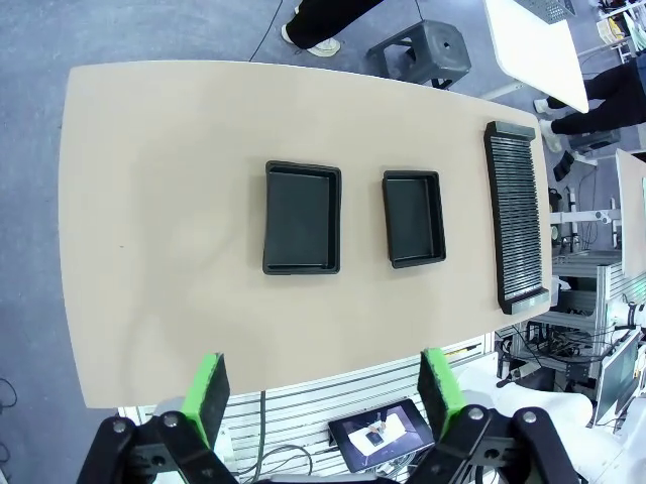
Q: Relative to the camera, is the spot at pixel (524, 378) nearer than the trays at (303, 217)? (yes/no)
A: No.
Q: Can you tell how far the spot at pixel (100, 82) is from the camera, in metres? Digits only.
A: 0.495
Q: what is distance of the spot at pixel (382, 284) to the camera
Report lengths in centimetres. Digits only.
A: 71.3
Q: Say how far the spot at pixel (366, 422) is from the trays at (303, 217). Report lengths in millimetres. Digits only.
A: 545
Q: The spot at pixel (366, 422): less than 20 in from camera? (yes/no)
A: No.
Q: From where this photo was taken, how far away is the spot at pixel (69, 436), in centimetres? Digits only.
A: 115.5
